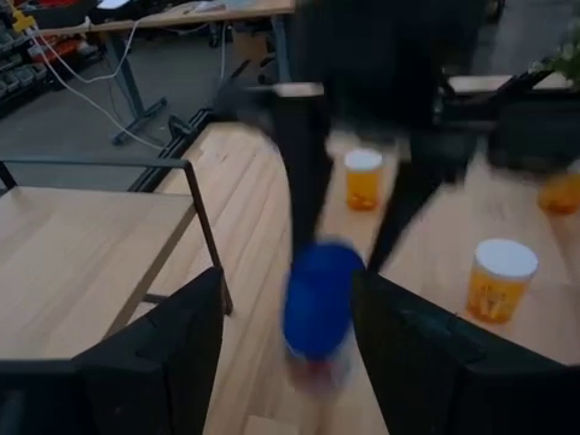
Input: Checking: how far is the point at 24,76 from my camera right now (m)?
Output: approx. 3.631 m
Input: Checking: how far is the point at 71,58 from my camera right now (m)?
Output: approx. 3.899 m
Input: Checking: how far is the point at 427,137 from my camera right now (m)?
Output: approx. 0.195 m
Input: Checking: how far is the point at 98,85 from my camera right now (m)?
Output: approx. 3.684 m
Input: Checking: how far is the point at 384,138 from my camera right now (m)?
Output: approx. 0.206 m
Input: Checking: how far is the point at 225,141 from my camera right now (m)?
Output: approx. 0.711 m
